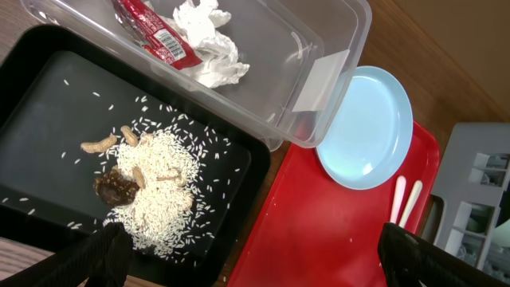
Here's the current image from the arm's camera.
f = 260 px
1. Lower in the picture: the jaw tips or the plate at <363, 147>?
The jaw tips
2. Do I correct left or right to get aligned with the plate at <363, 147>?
Right
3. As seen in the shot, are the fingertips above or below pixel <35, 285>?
Above
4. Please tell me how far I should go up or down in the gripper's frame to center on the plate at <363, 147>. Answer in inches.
Down: 5 inches
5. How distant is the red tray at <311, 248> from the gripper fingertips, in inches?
13 inches
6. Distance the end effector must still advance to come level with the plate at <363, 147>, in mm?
305 millimeters
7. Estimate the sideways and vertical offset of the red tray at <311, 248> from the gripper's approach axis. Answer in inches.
Right: 3 inches, down: 9 inches
